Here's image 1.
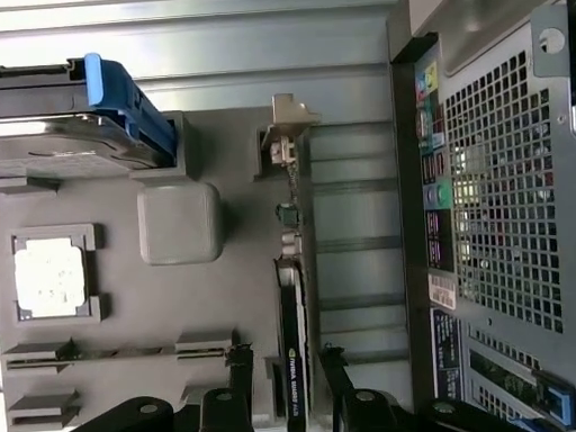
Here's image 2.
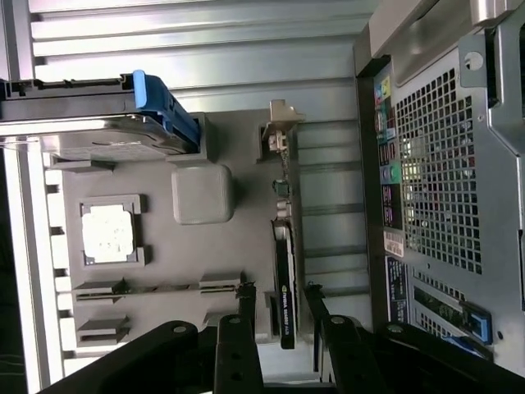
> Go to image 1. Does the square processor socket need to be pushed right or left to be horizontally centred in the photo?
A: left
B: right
B
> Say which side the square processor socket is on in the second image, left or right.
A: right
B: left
B
